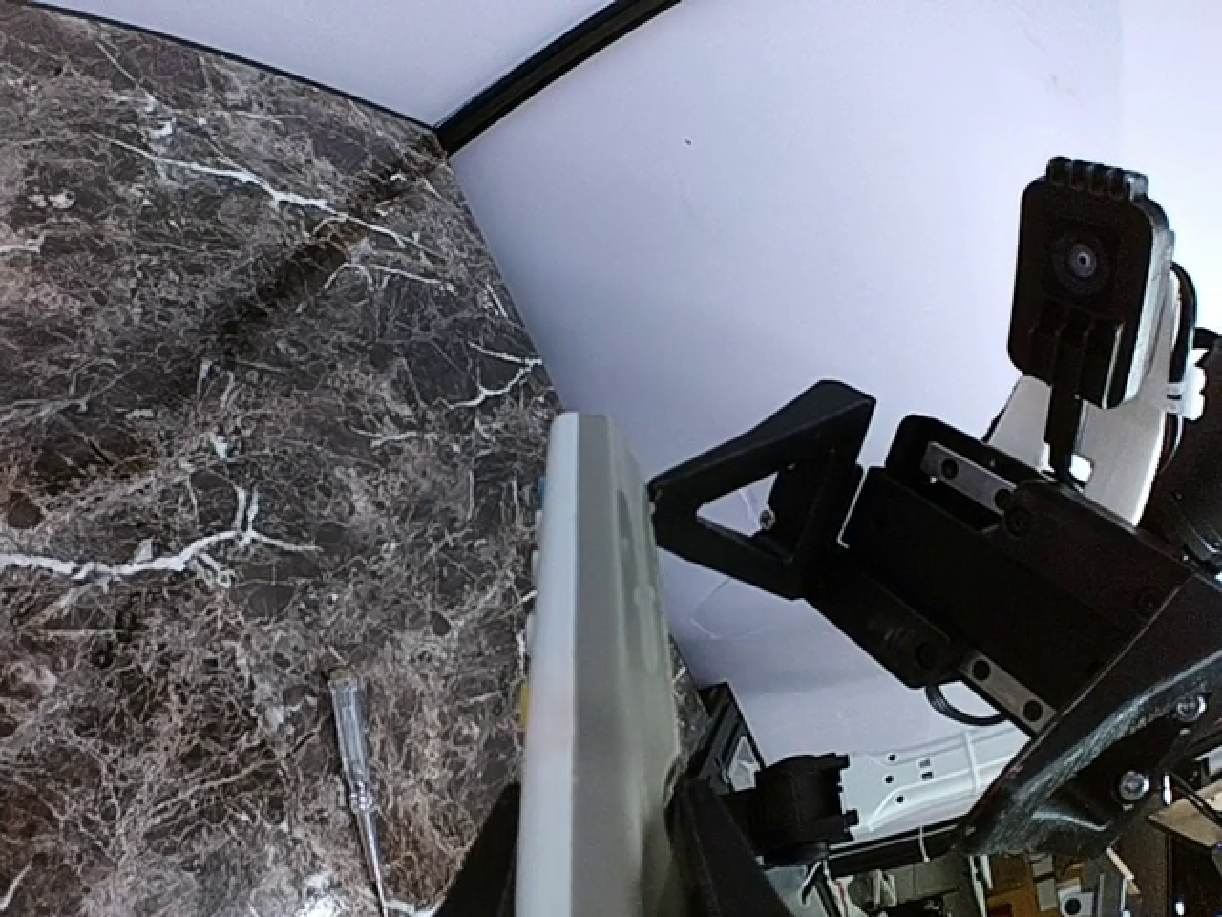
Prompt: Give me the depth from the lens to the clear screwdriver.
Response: 294 millimetres

